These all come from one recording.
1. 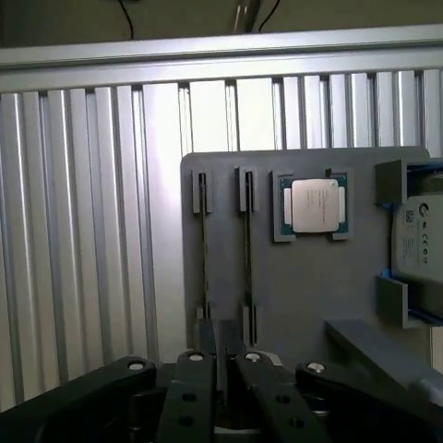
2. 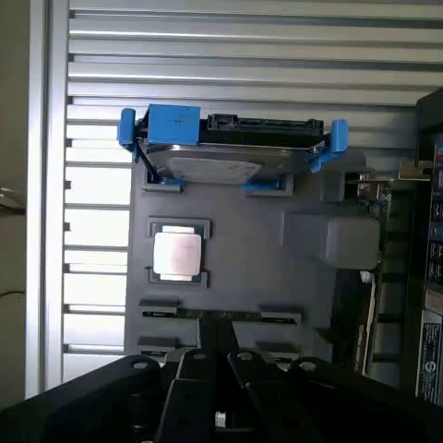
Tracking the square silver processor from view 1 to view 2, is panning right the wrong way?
yes

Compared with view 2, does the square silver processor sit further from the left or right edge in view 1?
left

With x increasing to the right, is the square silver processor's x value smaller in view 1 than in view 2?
no

